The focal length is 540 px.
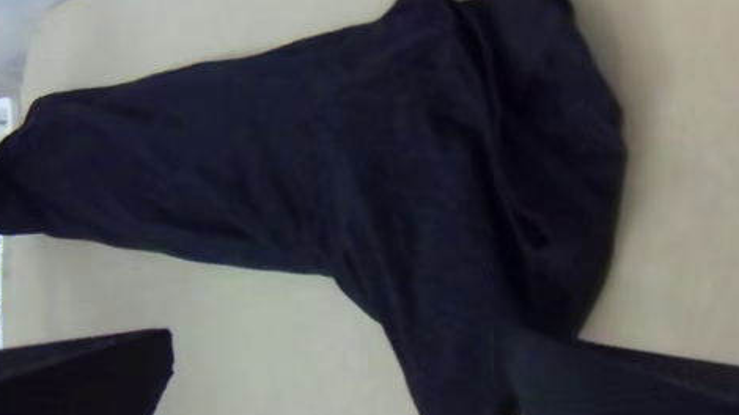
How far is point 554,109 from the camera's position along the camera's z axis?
0.863 ft

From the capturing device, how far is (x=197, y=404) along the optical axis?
410mm

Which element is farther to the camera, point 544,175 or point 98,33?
point 98,33

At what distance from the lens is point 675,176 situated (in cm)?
24.0

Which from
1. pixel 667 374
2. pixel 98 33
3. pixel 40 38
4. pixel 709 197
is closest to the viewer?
pixel 667 374

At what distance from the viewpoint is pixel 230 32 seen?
408 millimetres

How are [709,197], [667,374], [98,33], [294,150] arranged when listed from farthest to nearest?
[98,33]
[294,150]
[709,197]
[667,374]

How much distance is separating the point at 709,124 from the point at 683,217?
1.93 inches

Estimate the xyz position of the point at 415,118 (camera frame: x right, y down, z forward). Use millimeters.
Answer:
(26, -49, 298)

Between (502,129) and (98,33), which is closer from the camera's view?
(502,129)

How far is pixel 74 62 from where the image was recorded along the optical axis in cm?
55.2

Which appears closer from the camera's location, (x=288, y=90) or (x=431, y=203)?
(x=431, y=203)

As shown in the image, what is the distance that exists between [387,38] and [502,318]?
0.578 ft

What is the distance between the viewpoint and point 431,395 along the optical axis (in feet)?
0.90

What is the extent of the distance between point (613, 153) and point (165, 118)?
1.112 ft

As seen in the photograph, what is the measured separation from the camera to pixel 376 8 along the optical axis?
337 millimetres

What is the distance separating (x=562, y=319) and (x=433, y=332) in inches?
2.70

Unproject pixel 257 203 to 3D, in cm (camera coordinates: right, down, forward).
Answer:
(-7.7, -0.3, 36.5)

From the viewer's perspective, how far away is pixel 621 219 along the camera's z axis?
0.26 meters

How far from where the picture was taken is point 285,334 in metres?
0.36

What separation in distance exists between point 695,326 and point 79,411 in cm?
26.5

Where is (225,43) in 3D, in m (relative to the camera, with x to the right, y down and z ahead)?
(-0.115, -0.133, 0.410)

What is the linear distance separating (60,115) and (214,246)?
0.24 meters
